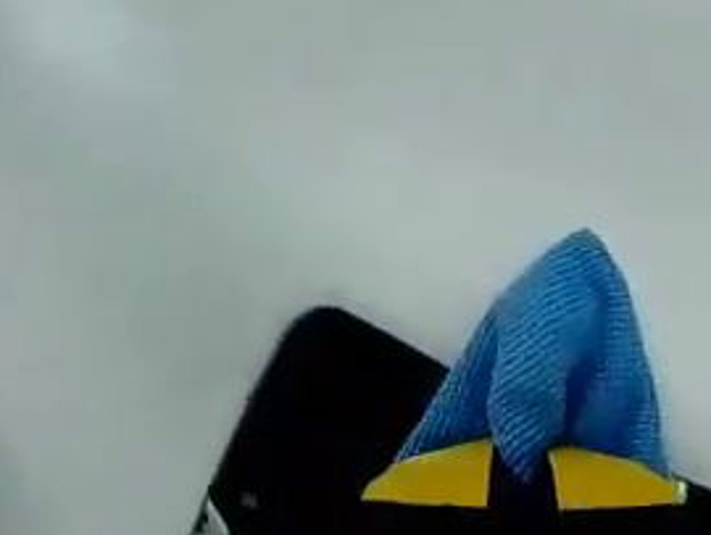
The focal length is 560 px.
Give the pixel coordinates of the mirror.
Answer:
(309, 428)

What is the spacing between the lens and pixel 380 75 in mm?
182

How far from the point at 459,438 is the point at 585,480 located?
29 millimetres

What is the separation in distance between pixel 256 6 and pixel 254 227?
0.099 meters

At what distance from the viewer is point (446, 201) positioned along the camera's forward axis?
16.2 cm

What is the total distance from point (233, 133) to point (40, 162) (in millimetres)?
133

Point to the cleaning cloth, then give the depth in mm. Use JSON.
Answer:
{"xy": [554, 349], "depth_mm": 103}

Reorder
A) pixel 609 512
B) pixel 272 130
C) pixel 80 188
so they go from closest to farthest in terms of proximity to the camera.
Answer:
pixel 609 512, pixel 272 130, pixel 80 188

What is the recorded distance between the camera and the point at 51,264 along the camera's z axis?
0.232 m

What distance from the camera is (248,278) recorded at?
184 millimetres

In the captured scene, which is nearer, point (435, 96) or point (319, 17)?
point (435, 96)

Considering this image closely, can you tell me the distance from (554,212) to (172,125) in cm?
15.6

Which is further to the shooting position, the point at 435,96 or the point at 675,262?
the point at 435,96

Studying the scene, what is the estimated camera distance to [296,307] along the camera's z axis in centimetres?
17.4

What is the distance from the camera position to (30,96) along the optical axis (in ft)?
0.916

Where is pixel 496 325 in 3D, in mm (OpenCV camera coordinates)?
(29, 12, 114)

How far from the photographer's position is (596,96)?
0.493ft

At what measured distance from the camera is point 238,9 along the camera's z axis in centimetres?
21.9

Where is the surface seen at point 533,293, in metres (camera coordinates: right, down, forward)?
(0.036, 0.006, 0.110)
